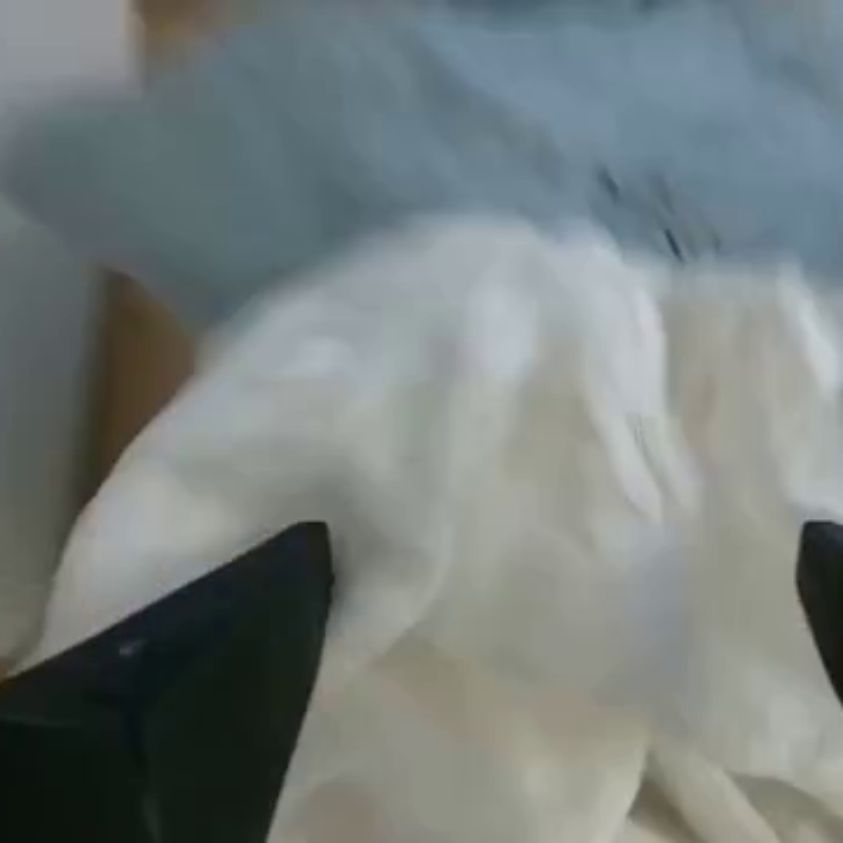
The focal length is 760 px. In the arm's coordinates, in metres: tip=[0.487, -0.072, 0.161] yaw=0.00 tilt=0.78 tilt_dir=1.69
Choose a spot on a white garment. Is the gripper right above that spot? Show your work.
White garment: pixel (565, 420)
Going straight down, the gripper lands at: (586, 593)
Gap right in the image ≈ -0.003 m
Gap up in the image ≈ 0.030 m
Image right, in the arm's axes = (cos(yaw), sin(yaw)) = (cos(0.00), sin(0.00)) = (1.000, 0.000)
Image up, in the arm's axes = (-sin(yaw), cos(yaw)) = (0.000, 1.000)
Move = gap right · image right + gap up · image up = -0.003 · (1.000, 0.000) + 0.030 · (0.000, 1.000) = (-0.003, 0.030) m
Target = tip + move = (0.487, -0.072) + (-0.003, 0.030) = (0.484, -0.042) m
Distance to move = √((-0.003)² + 0.030²) = 0.030 m
Lined up (within 0.02 m)? 0.030 ≥ 0.02, so no
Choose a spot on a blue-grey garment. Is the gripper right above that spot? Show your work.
Blue-grey garment: pixel (818, 136)
Going straight down, the gripper lands at: (586, 593)
Gap right in the image ≈ 0.074 m
Gap up in the image ≈ 0.143 m
Image right, in the arm's axes = (cos(yaw), sin(yaw)) = (cos(0.00), sin(0.00)) = (1.000, 0.000)
Image up, in the arm's axes = (-sin(yaw), cos(yaw)) = (0.000, 1.000)
Move = gap right · image right + gap up · image up = 0.074 · (1.000, 0.000) + 0.143 · (0.000, 1.000) = (0.074, 0.143) m
Target = tip + move = (0.487, -0.072) + (0.074, 0.143) = (0.561, 0.071) m
Distance to move = √(0.074² + 0.143²) = 0.161 m
Lined up (within 0.02 m)? 0.161 ≥ 0.02, so no
